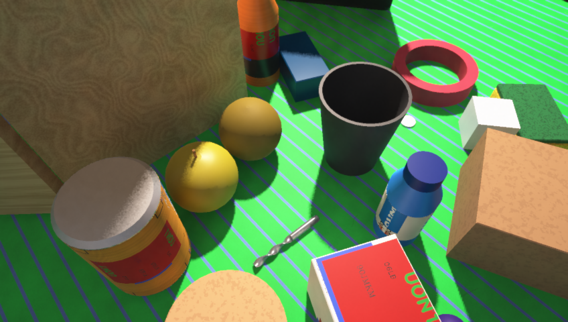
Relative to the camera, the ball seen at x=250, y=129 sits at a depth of 35.5cm.
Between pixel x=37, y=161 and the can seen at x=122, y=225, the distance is 13.3cm.
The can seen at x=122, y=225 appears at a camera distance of 23.9cm.
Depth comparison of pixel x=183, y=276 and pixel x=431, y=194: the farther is pixel x=183, y=276.
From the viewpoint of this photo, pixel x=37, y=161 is 31.1cm away.
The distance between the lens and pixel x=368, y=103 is 38.6cm.
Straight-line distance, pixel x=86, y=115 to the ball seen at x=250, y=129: 14.2cm.
